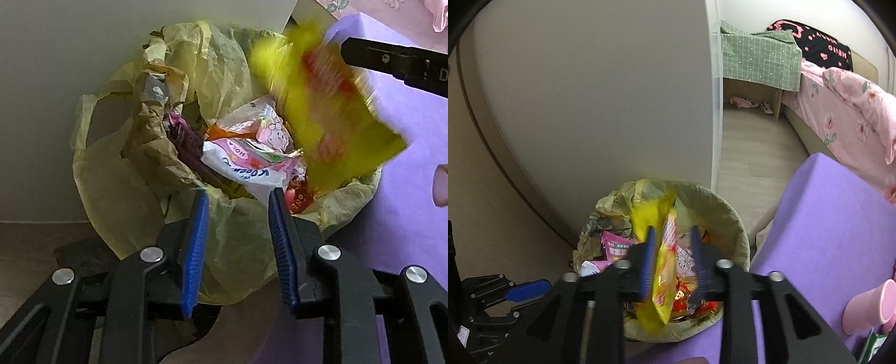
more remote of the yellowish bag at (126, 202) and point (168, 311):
the yellowish bag at (126, 202)
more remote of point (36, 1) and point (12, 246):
point (12, 246)
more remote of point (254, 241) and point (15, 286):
point (15, 286)
